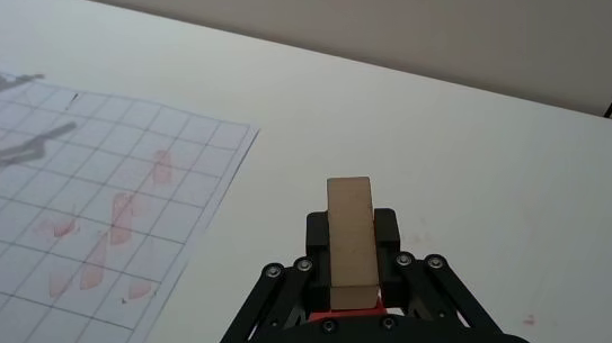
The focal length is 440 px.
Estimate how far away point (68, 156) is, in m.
0.340
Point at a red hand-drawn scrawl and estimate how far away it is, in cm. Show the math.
Location: (94, 272)
Edges: (90, 288), (98, 241)
Apparent size = sqrt((98 - 90)**2 + (288 - 241)**2) = 48 px
Physical size ~ 3.1 cm
Depth = focal length * physical size / apparent size = 440 * 3.1 / 48 = 28.4 cm
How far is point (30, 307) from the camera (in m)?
0.266
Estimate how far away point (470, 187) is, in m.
0.347
